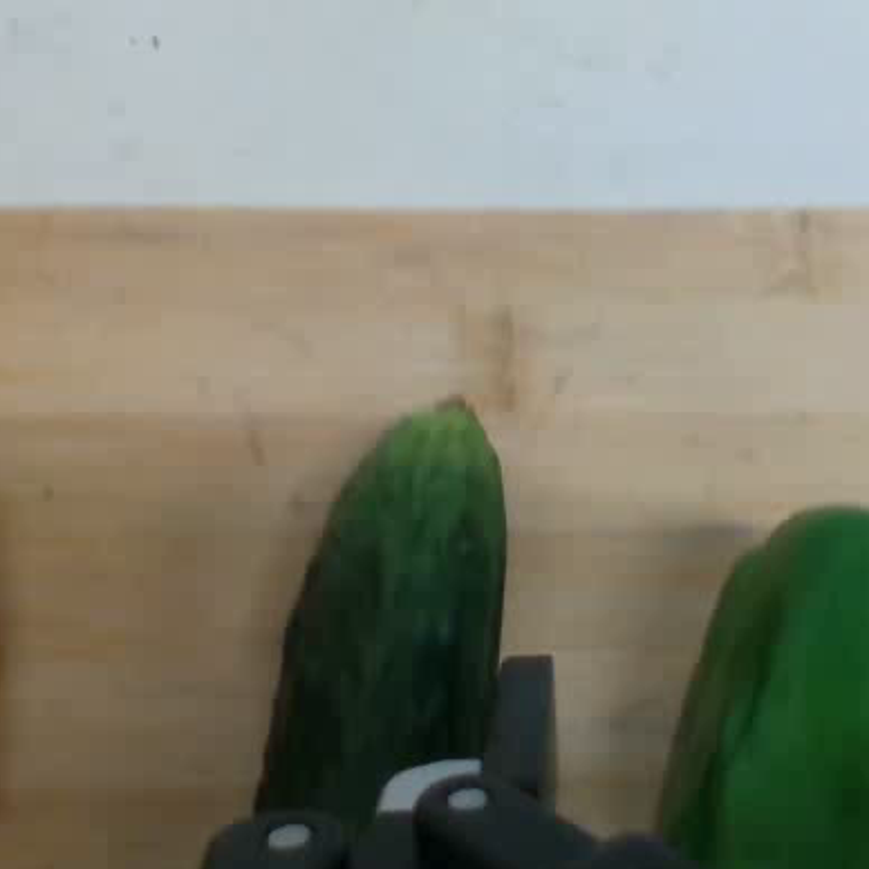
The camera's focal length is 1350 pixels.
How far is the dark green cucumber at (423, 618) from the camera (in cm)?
23.6
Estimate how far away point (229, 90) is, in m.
0.289
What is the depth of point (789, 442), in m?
0.272
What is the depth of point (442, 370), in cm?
27.2
